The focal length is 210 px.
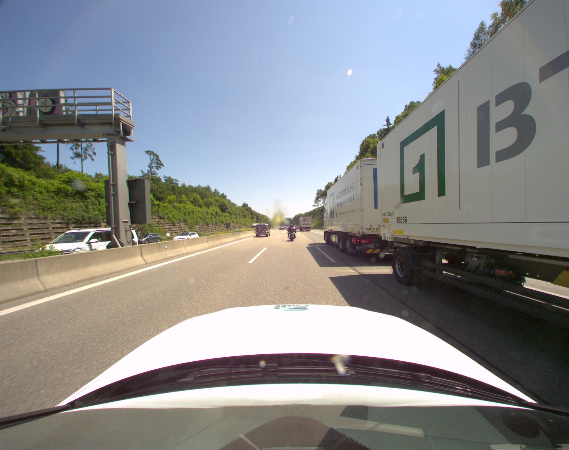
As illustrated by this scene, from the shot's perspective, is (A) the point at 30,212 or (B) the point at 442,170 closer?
(B) the point at 442,170

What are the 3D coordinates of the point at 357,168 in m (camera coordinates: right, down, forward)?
(2.77, -2.17, 8.53)

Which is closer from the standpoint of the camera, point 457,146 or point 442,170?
point 457,146

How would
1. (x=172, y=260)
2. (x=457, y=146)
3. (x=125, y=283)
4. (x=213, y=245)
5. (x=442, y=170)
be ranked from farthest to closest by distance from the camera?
(x=213, y=245), (x=172, y=260), (x=125, y=283), (x=442, y=170), (x=457, y=146)

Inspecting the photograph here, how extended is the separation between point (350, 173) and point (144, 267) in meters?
9.28

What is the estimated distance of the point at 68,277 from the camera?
18.9 feet

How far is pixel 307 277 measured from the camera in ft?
20.4

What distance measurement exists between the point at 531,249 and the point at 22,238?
37.8 metres

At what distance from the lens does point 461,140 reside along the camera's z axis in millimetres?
3409

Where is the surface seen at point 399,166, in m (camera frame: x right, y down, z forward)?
(2.77, -1.40, 5.30)

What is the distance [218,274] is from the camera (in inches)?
263

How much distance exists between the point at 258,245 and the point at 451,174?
14.2 meters

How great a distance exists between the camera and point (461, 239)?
11.2 feet

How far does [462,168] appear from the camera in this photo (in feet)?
11.1

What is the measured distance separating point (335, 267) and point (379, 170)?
148 inches

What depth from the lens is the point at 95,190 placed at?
108 feet

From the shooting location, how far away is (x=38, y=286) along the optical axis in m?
5.04

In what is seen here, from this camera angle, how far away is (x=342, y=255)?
34.1 ft

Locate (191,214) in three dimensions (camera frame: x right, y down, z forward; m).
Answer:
(-29.33, -2.79, 64.08)

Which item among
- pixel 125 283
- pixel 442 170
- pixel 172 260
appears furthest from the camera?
pixel 172 260

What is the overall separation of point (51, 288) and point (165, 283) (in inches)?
103

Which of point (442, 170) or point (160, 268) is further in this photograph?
point (160, 268)

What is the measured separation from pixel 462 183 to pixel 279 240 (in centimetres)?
1885
